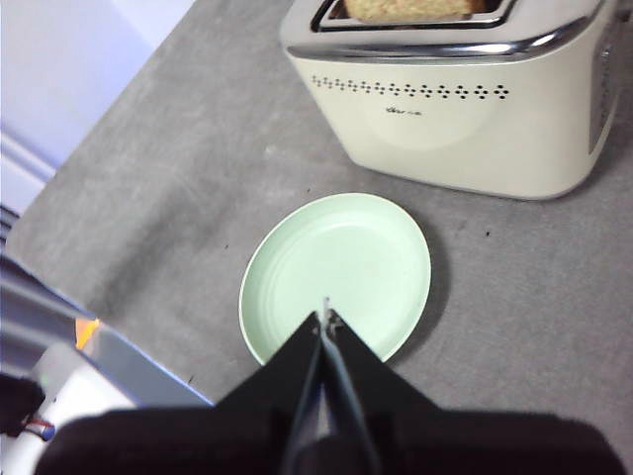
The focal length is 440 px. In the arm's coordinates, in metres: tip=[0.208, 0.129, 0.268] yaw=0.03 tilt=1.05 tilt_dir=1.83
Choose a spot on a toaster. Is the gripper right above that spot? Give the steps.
Toaster: pixel (493, 101)
Where the gripper would land: (453, 469)
Gap right in the image: about 0.082 m
Gap up in the image: about 0.199 m
Image right, in the arm's axes = (cos(yaw), sin(yaw)) = (cos(0.03), sin(0.03)) = (1.000, 0.030)
Image up, in the arm's axes = (-sin(yaw), cos(yaw)) = (-0.030, 1.000)
Move = gap right * image right + gap up * image up = 0.082 * (1.000, 0.030) + 0.199 * (-0.030, 1.000) = (0.076, 0.201) m
Target = tip + move = (0.208, 0.129) + (0.076, 0.201) = (0.284, 0.330) m
Length of the move = sqrt(0.076^2 + 0.201^2) = 0.215 m
Lined up (within 0.02 m)? 0.215 >= 0.02, so no
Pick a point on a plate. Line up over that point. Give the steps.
Plate: pixel (352, 249)
Where the gripper would land: (453, 469)
Gap right in the image: about -0.065 m
Gap up in the image: about 0.202 m
Image right, in the arm's axes = (cos(yaw), sin(yaw)) = (cos(0.03), sin(0.03)) = (1.000, 0.030)
Image up, in the arm's axes = (-sin(yaw), cos(yaw)) = (-0.030, 1.000)
Move = gap right * image right + gap up * image up = -0.065 * (1.000, 0.030) + 0.202 * (-0.030, 1.000) = (-0.071, 0.200) m
Target = tip + move = (0.208, 0.129) + (-0.071, 0.200) = (0.137, 0.329) m
Length of the move = sqrt((-0.071)^2 + 0.200^2) = 0.212 m
Already lined up (within 0.02 m)? 0.212 >= 0.02, so no
